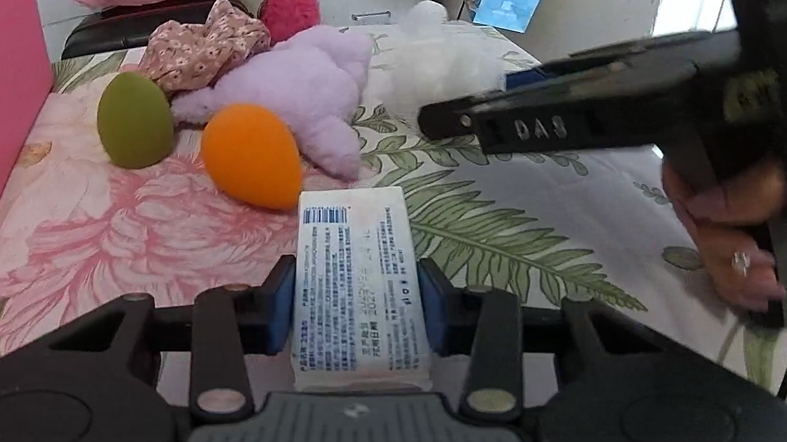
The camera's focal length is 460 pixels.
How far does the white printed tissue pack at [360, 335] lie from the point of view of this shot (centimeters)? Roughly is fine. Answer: about 12 centimeters
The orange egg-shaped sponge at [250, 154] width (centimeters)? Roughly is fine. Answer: about 4 centimeters
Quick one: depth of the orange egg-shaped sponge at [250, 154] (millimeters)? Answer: about 187 millimeters
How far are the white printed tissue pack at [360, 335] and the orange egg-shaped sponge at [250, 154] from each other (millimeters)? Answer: about 94 millimeters
